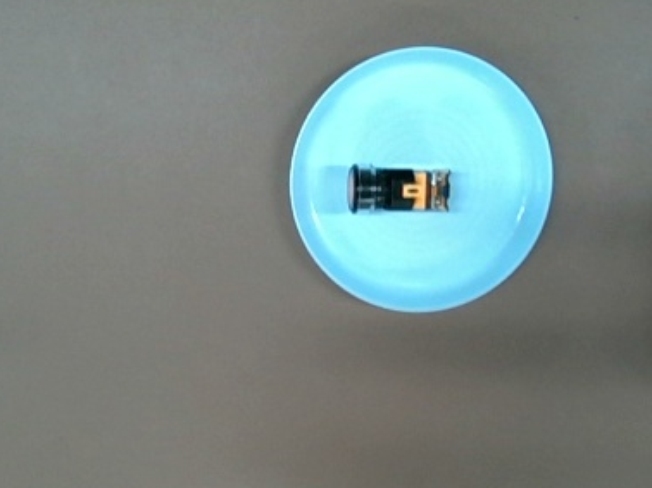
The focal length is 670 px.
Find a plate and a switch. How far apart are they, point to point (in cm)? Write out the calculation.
Plate: at (356, 259), depth ≈ 49.7 cm
Switch: at (401, 190), depth ≈ 45.0 cm
Difference across the image ≈ 5.2 cm
Depth difference = 49.7 - 45.0 = 4.7 cm
Distance = √(difference across the image² + depth difference²) = √(5.2² + 4.7²) = 7.0 cm
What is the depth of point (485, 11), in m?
0.467
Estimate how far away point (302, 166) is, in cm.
48.0
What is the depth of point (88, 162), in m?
0.489
